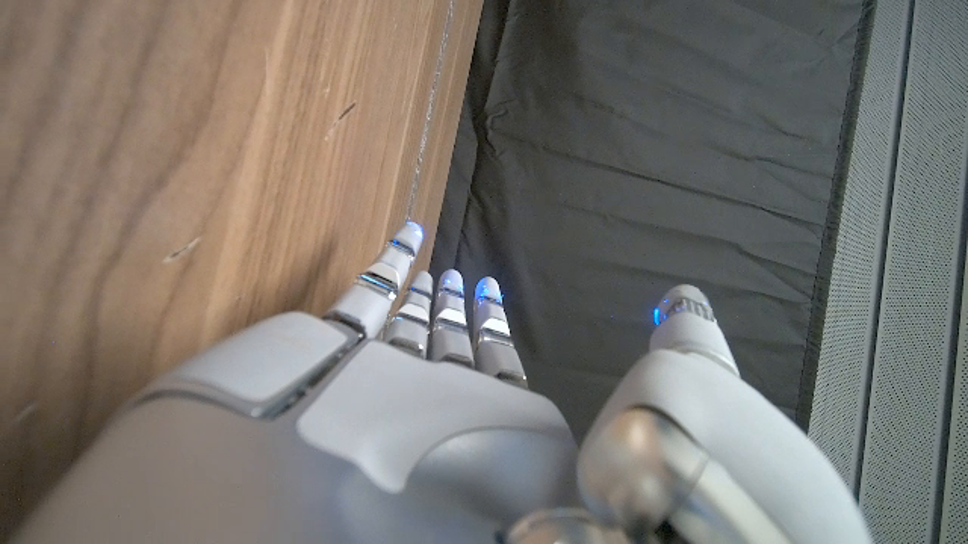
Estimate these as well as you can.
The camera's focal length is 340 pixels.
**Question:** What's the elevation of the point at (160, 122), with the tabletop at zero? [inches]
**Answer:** 0.0 in

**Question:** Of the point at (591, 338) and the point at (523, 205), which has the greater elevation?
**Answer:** the point at (591, 338)

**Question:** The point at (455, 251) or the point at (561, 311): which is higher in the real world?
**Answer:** the point at (561, 311)

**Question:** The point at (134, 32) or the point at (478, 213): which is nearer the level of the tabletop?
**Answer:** the point at (134, 32)

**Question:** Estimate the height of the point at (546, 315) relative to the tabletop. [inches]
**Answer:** 9.4 in

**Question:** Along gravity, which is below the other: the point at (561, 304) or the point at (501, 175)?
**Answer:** the point at (501, 175)

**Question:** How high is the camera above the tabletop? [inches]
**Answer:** 3.2 in

